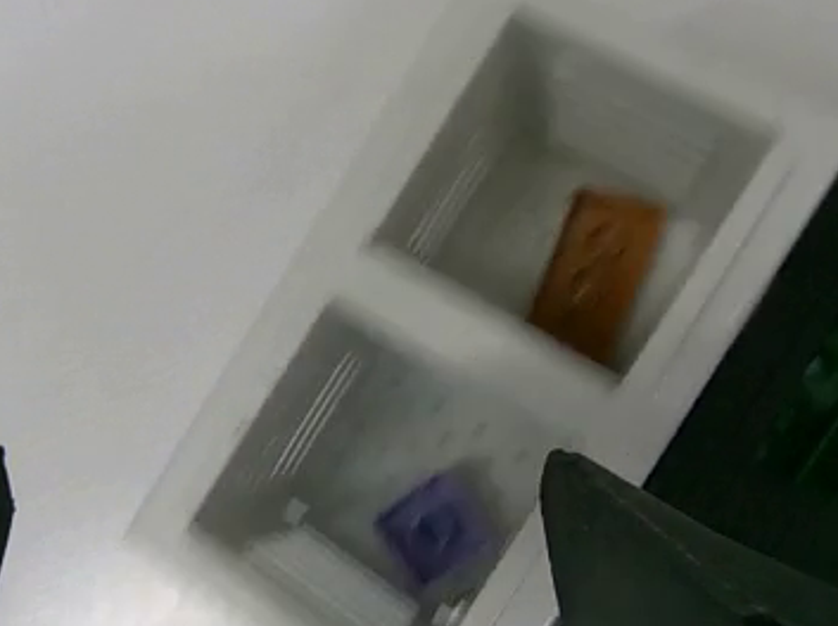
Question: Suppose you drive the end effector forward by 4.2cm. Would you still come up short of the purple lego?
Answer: yes

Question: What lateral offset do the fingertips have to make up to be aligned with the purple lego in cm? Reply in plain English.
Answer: Something like 5.0cm to the right.

